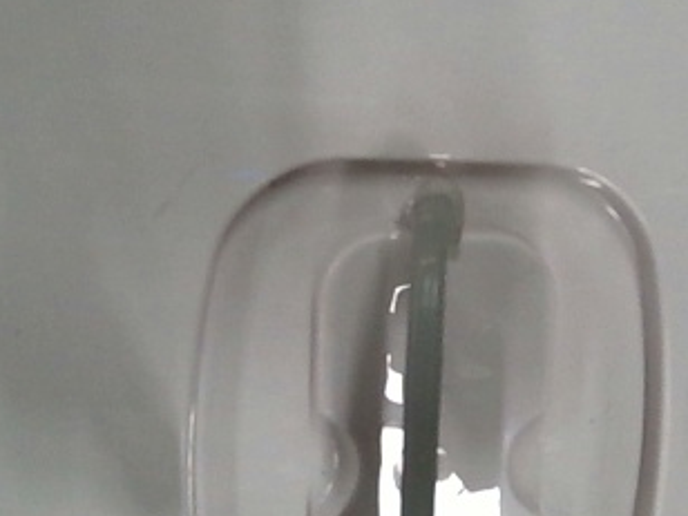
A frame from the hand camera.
The camera is separated from the point at [613, 249] by 17.2 centimetres.
From where the picture was taken, the point at [508, 307] is about 17.2 centimetres away.
In camera coordinates, the point at [631, 77] has a depth of 16.5 centimetres.
The image puts the point at [215, 27] at a depth of 16.0 centimetres.
